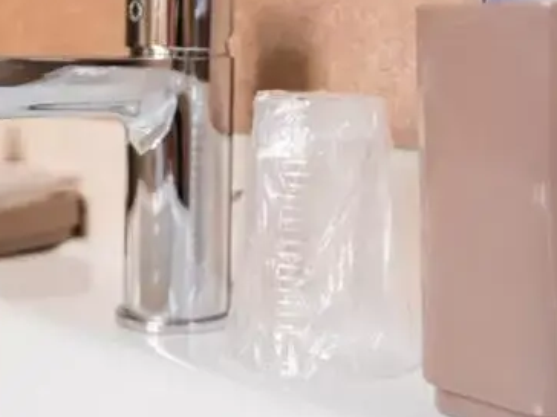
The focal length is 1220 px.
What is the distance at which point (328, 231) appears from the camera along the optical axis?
21.4 inches

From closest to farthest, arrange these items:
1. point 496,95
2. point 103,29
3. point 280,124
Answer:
point 496,95 → point 280,124 → point 103,29

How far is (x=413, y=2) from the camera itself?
61cm

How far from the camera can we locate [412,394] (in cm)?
51

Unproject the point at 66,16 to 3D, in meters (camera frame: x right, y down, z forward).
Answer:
(-0.15, -0.13, 0.84)

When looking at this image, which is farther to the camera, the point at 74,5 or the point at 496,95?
the point at 74,5

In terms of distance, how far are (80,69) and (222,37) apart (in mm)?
82

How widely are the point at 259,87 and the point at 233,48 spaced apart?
3 cm

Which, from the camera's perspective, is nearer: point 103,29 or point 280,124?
point 280,124

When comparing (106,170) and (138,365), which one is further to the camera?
(106,170)

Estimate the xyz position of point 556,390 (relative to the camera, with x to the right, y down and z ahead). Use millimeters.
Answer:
(96, 62, 425)

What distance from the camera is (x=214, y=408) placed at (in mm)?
531

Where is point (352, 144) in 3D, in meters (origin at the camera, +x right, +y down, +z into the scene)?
(0.03, -0.03, 0.54)

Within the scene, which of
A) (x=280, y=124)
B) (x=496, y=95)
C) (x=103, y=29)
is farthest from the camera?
(x=103, y=29)

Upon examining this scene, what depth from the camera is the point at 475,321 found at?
0.44 meters

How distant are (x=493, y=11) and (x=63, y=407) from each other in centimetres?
31

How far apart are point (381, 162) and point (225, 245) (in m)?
0.13

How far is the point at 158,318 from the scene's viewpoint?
0.62m

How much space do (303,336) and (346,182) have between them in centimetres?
7

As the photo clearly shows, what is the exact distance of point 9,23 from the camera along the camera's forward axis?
896mm

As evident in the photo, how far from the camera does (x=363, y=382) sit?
20.7 inches

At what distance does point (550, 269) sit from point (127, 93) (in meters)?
0.26

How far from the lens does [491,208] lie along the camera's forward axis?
427mm
